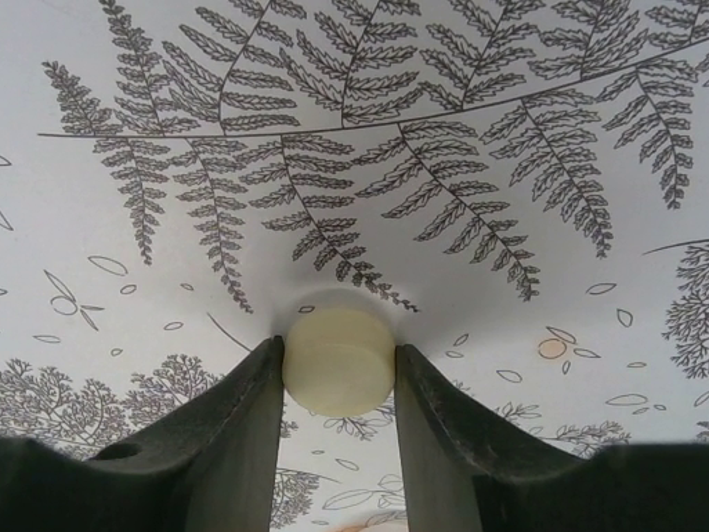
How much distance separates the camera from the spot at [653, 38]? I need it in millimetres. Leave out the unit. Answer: 102
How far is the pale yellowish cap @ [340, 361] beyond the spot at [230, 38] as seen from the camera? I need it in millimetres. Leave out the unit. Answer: 33
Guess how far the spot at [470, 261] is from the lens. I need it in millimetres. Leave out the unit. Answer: 132
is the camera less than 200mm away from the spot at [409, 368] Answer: Yes.
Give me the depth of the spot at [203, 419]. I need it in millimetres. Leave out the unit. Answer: 88
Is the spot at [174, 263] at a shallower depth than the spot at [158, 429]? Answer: No.
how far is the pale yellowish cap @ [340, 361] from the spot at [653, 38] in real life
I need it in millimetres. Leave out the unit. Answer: 96
